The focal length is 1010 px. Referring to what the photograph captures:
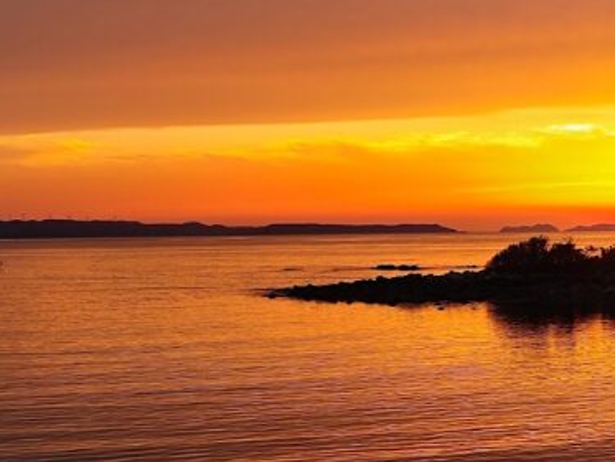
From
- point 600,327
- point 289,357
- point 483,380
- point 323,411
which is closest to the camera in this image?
point 323,411

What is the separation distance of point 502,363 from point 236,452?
22020 mm

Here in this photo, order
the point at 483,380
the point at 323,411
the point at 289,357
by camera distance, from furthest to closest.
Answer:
the point at 289,357 → the point at 483,380 → the point at 323,411

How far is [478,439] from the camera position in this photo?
99.6 feet

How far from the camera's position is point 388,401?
1475 inches

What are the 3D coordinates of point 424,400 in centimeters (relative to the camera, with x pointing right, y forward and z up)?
(439, 3785, -633)

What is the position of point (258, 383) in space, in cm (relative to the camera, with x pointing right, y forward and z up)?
(-204, 4241, -635)

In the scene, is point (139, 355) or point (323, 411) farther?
point (139, 355)

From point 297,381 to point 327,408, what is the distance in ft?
22.9

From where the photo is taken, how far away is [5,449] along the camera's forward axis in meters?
29.9

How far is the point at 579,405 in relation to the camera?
1431 inches

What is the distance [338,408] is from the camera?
36031 millimetres

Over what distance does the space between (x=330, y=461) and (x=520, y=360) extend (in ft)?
76.4

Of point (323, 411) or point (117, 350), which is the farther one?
point (117, 350)

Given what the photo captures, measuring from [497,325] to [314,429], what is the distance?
36.5m

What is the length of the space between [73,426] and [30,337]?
32978 millimetres

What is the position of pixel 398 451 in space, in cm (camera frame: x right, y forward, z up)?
(259, 2884, -627)

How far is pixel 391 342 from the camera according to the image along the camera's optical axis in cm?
5698

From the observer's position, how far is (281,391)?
4017 cm

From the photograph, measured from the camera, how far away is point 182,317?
7733cm

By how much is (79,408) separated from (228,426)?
23.0ft

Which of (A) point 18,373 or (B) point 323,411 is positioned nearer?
(B) point 323,411

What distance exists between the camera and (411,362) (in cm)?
4865
